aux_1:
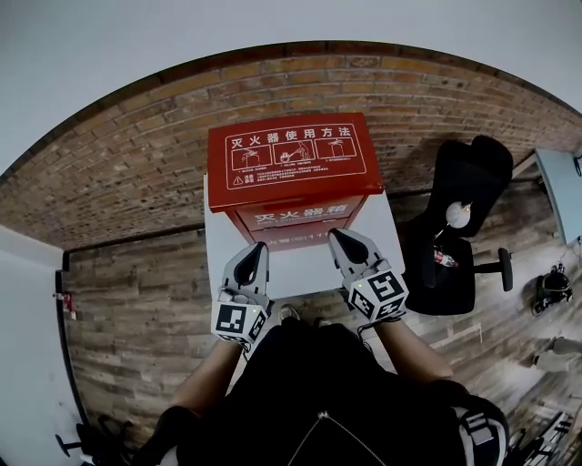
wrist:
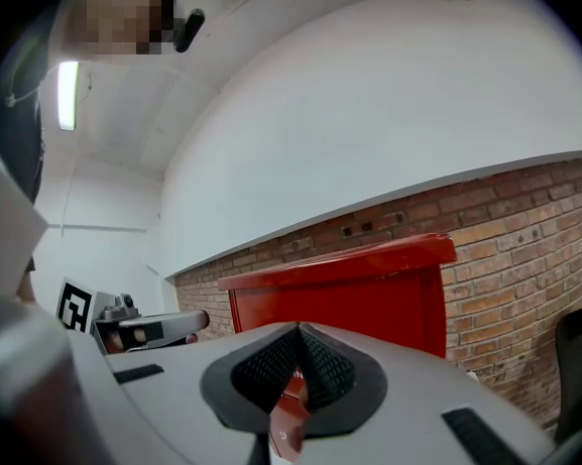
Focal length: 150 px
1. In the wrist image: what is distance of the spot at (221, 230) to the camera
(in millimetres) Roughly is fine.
834
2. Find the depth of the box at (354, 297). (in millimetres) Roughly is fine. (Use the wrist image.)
139
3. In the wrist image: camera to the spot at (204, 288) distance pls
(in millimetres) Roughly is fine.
1243
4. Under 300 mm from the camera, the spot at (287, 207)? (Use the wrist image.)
no
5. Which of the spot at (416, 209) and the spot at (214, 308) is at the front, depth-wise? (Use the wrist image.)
spot at (416, 209)
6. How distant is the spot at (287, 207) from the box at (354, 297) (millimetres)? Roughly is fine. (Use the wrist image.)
472
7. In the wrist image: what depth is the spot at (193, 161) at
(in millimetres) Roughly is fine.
1266
